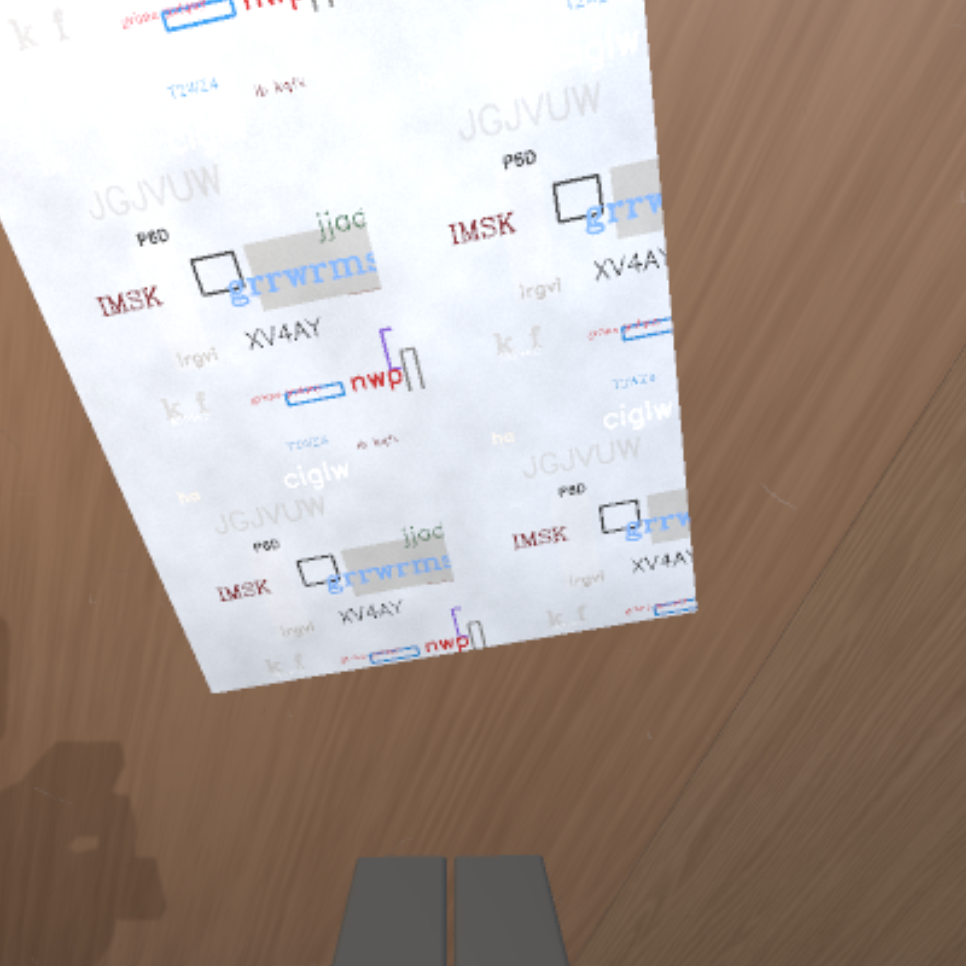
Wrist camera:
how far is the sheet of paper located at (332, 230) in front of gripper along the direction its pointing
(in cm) 25.1 centimetres
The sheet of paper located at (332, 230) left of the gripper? yes
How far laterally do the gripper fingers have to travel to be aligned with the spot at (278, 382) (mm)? left: 61 millimetres
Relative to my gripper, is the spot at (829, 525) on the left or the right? right
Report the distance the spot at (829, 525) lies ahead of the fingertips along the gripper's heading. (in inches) 10.0 inches
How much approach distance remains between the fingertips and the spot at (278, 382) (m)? 0.252 metres
